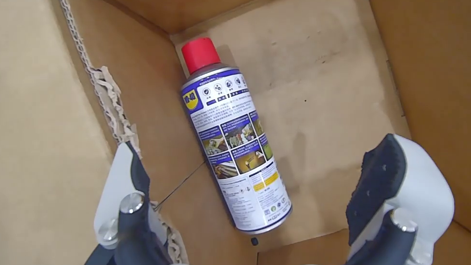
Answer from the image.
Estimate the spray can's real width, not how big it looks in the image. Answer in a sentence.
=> I'd estimate 6.0 centimeters.
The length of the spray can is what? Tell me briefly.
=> 19.2 centimeters or so.
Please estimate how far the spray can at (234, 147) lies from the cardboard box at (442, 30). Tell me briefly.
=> About 18.6 centimeters.
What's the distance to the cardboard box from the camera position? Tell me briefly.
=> Close to 15.7 centimeters.
